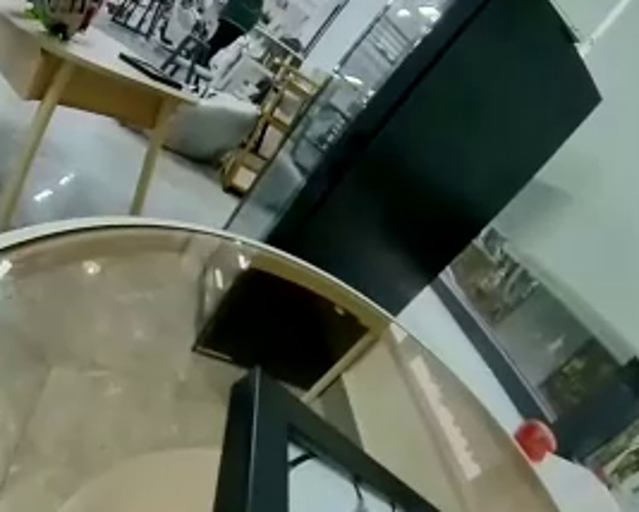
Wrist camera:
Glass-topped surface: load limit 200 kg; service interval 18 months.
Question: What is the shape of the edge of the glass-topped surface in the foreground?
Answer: The edge of the glass-topped surface is curved.

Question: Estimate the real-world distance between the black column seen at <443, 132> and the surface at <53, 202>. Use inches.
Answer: 41 in

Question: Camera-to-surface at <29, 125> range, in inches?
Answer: 48 in

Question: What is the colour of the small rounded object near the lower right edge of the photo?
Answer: Red.

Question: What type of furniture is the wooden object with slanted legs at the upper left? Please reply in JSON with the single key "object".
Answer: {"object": "table"}

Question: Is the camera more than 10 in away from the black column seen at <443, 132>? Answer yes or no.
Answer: Yes

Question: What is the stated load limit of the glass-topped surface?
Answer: The stated load limit of the glass-topped surface is 200 kg.

